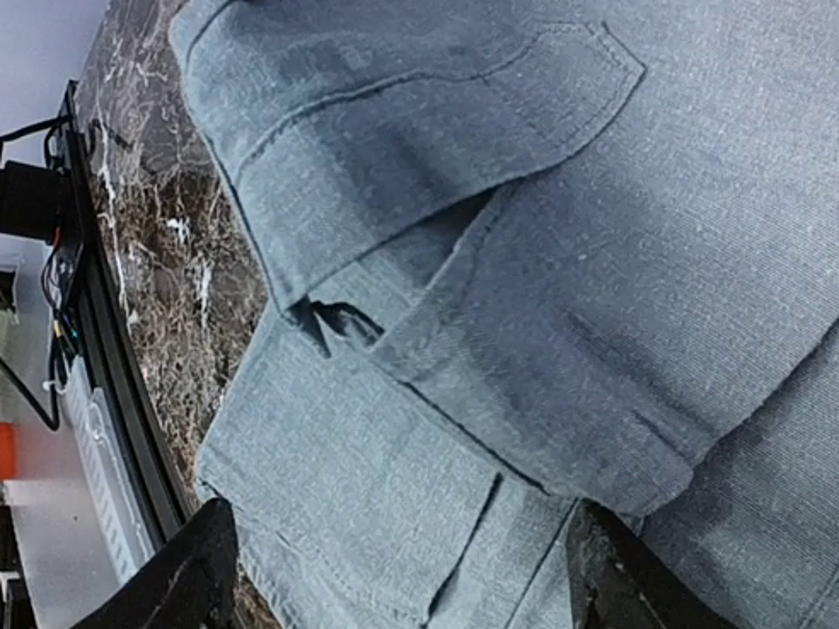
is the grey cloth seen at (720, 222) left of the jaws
no
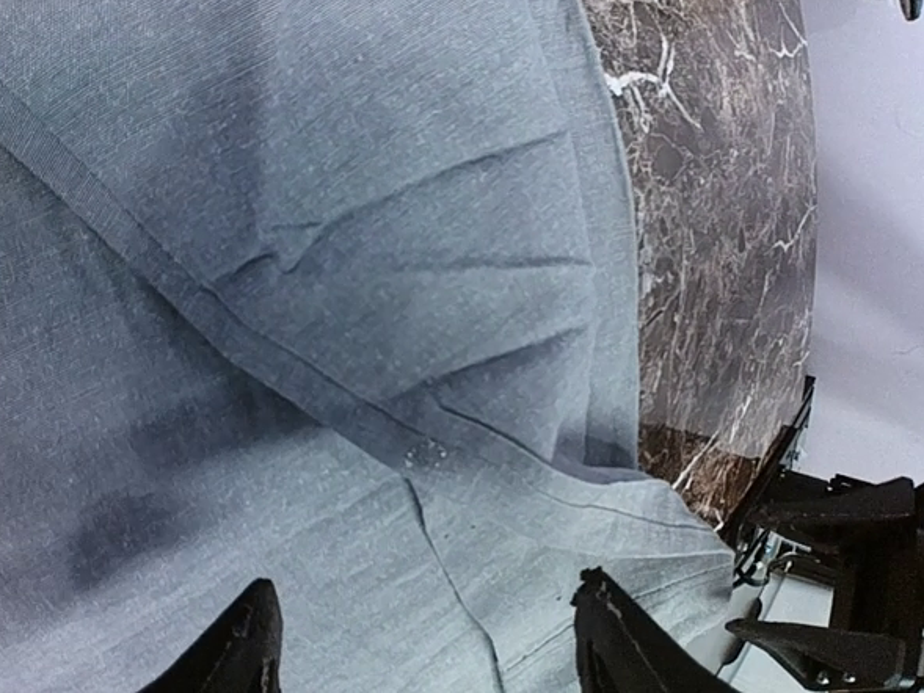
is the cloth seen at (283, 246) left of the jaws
yes
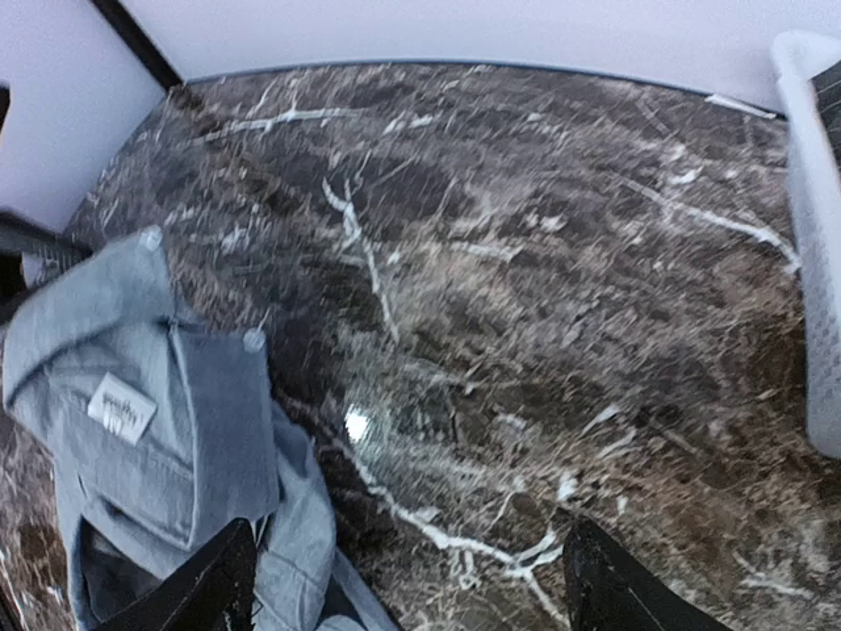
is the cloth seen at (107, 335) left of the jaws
yes
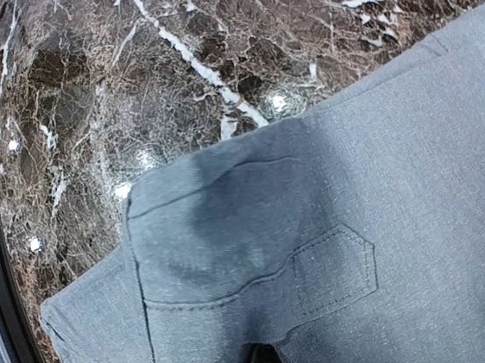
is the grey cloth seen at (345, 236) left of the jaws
no
